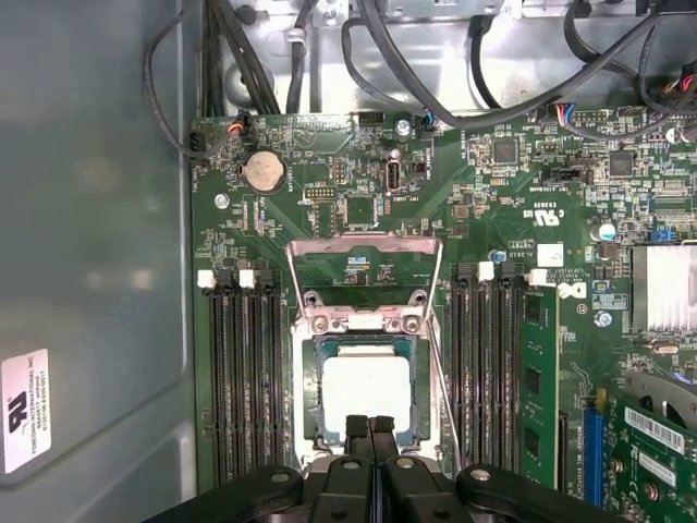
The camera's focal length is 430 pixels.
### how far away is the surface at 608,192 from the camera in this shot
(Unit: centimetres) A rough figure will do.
22

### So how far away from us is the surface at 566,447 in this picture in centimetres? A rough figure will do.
22

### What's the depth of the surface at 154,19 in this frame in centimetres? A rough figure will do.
19

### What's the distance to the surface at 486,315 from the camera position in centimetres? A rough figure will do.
22

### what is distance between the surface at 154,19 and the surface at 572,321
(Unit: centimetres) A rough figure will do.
25

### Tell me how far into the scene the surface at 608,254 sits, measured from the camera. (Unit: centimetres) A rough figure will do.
21

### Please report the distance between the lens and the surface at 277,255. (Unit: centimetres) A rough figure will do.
22

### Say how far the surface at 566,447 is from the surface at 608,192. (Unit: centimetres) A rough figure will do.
13

